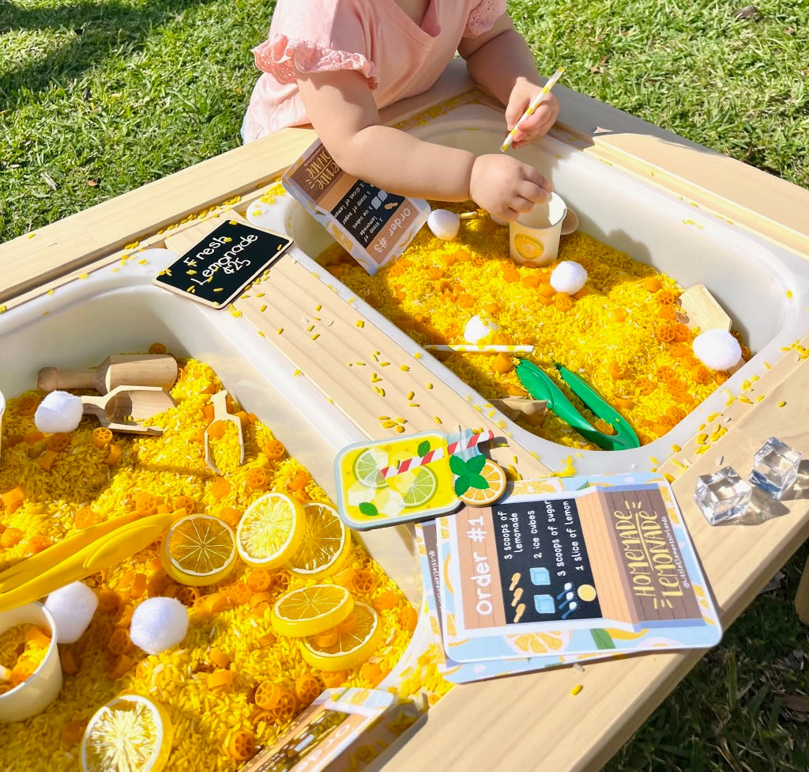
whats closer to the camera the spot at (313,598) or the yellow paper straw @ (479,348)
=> The spot at (313,598)
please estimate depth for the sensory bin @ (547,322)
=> 99.9cm
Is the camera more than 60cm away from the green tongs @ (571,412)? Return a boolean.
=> True
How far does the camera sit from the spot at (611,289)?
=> 102.2cm
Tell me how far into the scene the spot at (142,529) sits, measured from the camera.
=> 81.0cm
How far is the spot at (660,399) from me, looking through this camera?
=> 92.7cm
